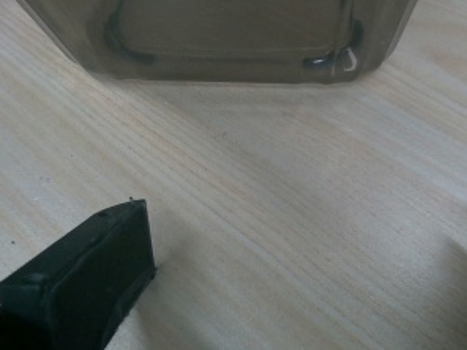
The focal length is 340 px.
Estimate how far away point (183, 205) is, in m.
0.108
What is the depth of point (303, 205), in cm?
10.8
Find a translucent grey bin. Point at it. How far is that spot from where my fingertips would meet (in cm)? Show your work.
Where the fingertips would meet: pixel (313, 208), depth ≈ 11.2 cm
Translucent grey bin: pixel (276, 41), depth ≈ 14.0 cm
Ahead = object depth - fingertip depth = 14.0 - 11.2 = 2.8 cm
Right of the fingertips ≈ -1.3 cm
Down from the fingertips ≈ -6.7 cm
Total distance = √(ahead² + right² + down²) = √(2.8² + (-1.3)² + (-6.7)²) = 7.4 cm
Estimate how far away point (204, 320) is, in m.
0.093
